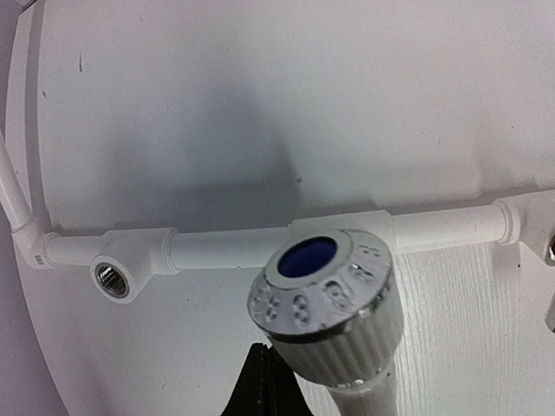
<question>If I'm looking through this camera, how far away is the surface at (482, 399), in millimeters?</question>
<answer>174 mm</answer>
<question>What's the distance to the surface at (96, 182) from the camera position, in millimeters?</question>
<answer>236 mm</answer>
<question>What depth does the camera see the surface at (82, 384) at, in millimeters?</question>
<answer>242 mm</answer>
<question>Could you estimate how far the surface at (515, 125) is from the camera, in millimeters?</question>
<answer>177 mm</answer>
